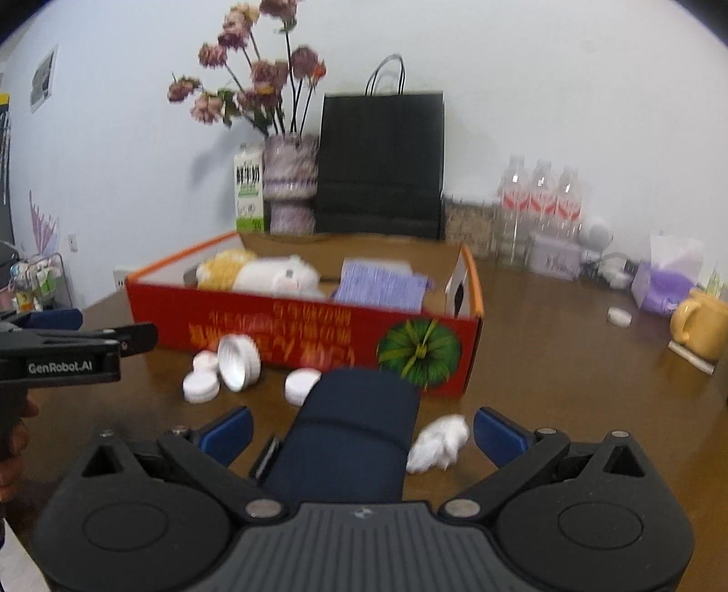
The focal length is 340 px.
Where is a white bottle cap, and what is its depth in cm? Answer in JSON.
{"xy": [299, 383], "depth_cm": 24.9}
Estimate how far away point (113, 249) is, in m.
1.071
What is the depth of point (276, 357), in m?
0.268
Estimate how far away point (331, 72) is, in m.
0.634
